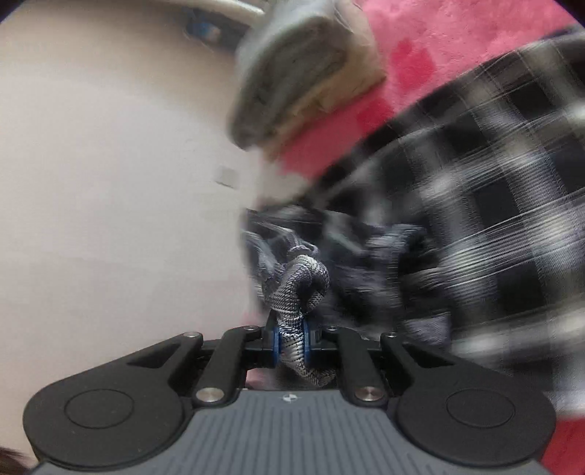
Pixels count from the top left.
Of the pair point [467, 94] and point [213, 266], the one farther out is point [213, 266].
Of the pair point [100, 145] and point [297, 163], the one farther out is point [100, 145].
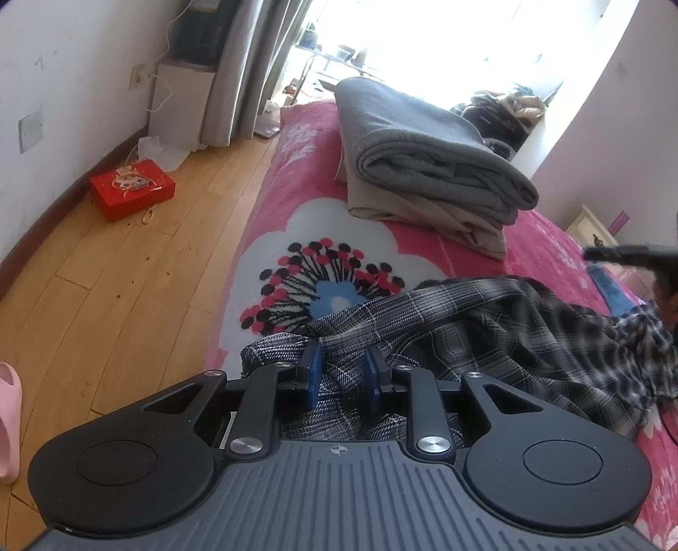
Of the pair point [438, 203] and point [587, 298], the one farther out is point [587, 298].
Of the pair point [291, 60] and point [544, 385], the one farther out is point [291, 60].
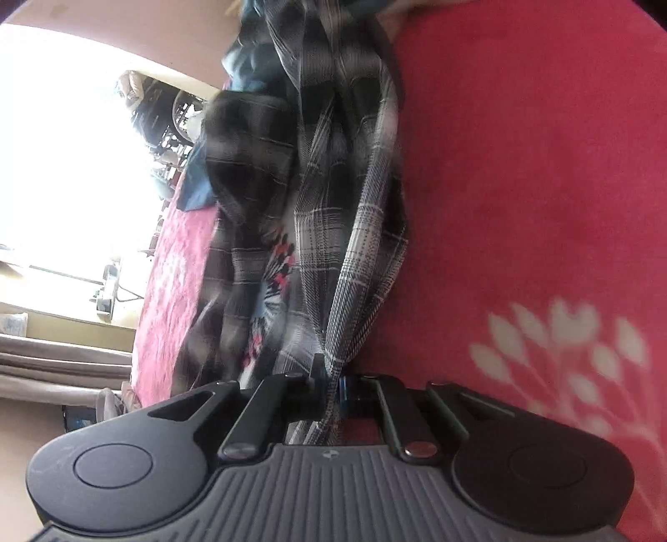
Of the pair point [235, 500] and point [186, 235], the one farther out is point [186, 235].
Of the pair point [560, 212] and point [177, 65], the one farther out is point [177, 65].
